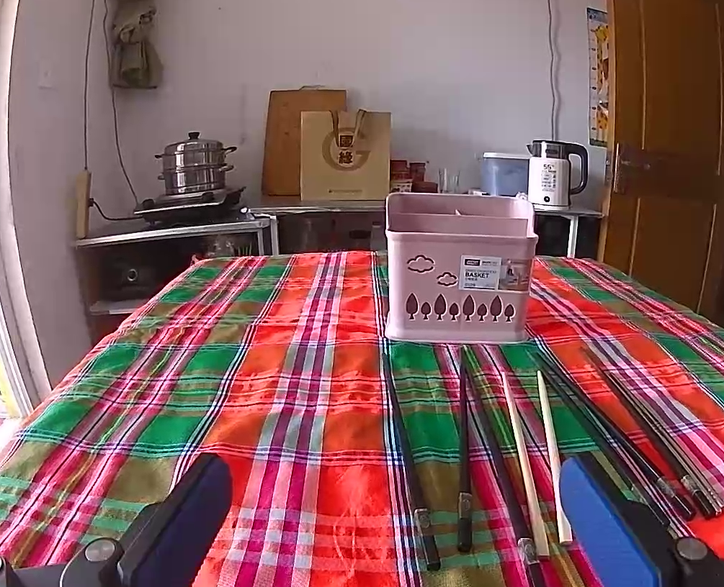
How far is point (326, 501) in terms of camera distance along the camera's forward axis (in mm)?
230

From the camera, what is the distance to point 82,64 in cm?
120.2

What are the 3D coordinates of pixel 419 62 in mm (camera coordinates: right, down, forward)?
(218, -962, 1643)

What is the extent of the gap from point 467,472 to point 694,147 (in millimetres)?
1826

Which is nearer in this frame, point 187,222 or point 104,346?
point 104,346

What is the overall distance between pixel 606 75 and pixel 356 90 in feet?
3.205

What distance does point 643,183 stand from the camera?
136.1 cm

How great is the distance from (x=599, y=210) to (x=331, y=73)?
3.858 feet

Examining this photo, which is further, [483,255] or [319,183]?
[319,183]

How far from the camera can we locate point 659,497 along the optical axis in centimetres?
20.3

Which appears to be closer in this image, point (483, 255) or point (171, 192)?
point (483, 255)

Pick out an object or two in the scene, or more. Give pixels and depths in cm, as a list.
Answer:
- steamer pot [194,165]: 143.2 cm
- pink utensil basket [459,270]: 41.7 cm
- plaid-clothed table [288,406]: 32.8 cm
- kettle [556,174]: 133.1 cm

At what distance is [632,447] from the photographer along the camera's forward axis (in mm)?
249

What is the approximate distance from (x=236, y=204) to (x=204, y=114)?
467mm

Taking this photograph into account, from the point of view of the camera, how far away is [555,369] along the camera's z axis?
1.209 feet

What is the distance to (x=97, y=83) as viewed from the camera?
132.3 cm

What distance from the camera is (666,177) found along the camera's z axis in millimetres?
1366

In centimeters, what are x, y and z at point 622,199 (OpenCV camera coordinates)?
(92.1, -35.9, 137.1)
